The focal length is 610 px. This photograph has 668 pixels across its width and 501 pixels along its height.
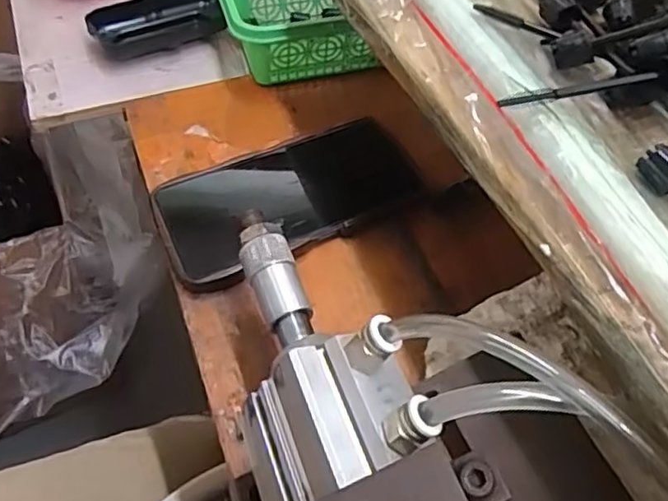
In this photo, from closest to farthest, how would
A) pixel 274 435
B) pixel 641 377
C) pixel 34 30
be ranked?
pixel 641 377, pixel 274 435, pixel 34 30

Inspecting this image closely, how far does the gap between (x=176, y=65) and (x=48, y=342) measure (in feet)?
1.162

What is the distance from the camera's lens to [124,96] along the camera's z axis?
0.433 meters

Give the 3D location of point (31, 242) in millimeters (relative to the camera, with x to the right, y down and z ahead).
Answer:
(-331, -13, 659)

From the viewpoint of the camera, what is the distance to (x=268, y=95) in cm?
44.6

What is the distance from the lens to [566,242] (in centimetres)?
22.5

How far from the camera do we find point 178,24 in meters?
0.480

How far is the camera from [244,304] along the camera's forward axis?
13.82 inches

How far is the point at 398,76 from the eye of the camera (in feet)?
0.948

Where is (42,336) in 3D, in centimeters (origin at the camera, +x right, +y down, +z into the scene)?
(-30.7, 8.6, 64.8)

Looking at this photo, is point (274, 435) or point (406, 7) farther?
point (406, 7)

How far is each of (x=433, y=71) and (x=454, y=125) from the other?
0.033 metres

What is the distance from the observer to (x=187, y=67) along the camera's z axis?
0.459 meters

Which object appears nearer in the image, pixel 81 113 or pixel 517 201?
pixel 517 201

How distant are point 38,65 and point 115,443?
315mm

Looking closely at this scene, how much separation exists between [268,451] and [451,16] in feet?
0.685

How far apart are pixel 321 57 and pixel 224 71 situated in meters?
0.080

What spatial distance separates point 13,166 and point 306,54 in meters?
0.650

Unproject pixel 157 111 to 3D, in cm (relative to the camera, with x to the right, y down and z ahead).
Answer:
(-12.8, -10.2, 42.4)

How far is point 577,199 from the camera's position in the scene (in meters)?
0.223

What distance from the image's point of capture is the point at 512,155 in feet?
0.796

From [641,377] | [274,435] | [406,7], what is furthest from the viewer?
[406,7]

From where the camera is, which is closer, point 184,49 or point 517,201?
point 517,201
